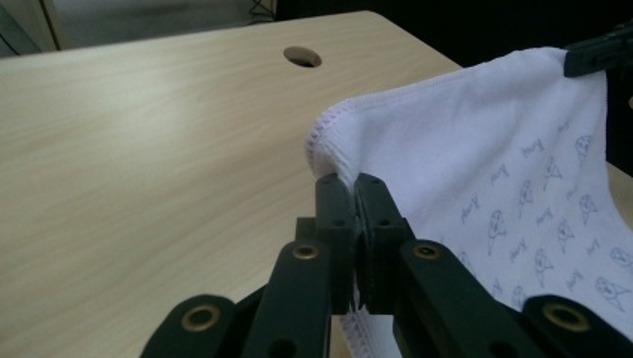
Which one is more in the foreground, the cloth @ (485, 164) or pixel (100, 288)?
pixel (100, 288)
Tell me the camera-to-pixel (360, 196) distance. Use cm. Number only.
9.6
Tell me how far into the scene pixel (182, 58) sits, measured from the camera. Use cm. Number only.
34.2
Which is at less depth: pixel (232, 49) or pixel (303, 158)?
pixel (303, 158)
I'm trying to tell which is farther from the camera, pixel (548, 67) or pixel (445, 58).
pixel (445, 58)
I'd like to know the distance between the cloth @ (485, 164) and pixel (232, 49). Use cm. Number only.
30.3
